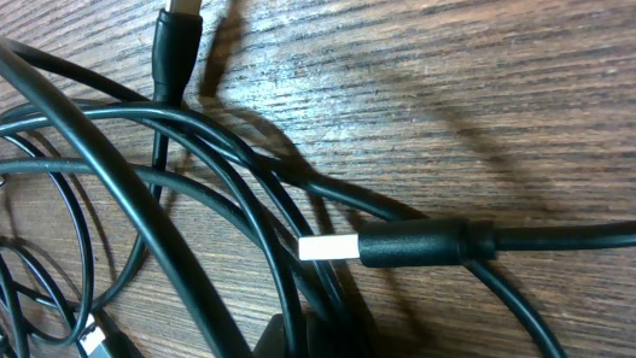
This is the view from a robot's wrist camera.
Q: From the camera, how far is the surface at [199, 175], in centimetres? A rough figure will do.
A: 10 centimetres
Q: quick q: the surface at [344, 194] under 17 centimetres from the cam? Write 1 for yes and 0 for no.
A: 1
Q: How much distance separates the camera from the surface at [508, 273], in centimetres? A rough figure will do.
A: 7 centimetres
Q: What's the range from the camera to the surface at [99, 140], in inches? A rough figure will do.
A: 2 inches
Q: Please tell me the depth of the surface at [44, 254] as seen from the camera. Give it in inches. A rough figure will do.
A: 6 inches
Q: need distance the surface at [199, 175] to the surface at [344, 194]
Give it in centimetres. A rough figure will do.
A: 4 centimetres
